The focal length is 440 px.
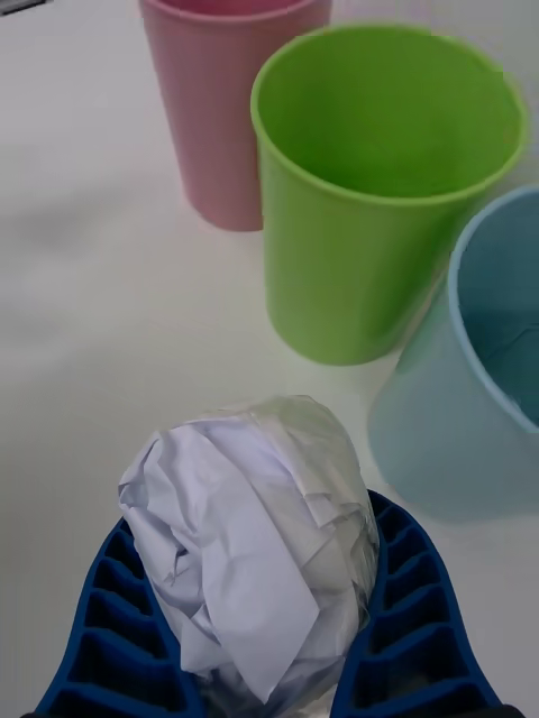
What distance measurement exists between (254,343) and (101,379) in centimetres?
15.5

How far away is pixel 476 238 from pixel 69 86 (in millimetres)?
651

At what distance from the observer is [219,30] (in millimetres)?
298

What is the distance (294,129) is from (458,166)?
12.5 cm

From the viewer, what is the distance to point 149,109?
1.997 feet

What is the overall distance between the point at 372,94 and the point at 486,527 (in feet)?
1.189

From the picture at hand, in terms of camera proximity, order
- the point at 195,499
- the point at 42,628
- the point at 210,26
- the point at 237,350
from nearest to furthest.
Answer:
the point at 195,499, the point at 210,26, the point at 42,628, the point at 237,350

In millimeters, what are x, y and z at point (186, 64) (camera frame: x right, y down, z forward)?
(-59, -226, 330)

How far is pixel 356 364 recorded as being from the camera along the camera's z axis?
1.443ft

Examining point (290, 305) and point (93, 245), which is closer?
point (290, 305)

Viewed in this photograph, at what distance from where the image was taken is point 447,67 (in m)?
0.292

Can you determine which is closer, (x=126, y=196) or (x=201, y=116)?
(x=201, y=116)

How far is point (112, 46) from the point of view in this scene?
0.672 meters

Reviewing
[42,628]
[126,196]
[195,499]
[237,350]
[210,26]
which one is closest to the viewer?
[195,499]

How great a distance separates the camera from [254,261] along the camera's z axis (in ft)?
1.626

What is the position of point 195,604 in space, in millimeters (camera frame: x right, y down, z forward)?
(-13, 47, 86)

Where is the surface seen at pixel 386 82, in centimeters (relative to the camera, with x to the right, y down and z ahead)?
(8.8, -20.2, 31.5)

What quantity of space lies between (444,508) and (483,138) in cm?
26.5

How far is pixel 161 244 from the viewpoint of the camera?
507mm

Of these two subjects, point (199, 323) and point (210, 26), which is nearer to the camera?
point (210, 26)

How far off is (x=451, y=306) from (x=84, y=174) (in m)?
0.517

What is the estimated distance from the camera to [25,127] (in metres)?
0.594

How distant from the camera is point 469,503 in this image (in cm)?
29.6
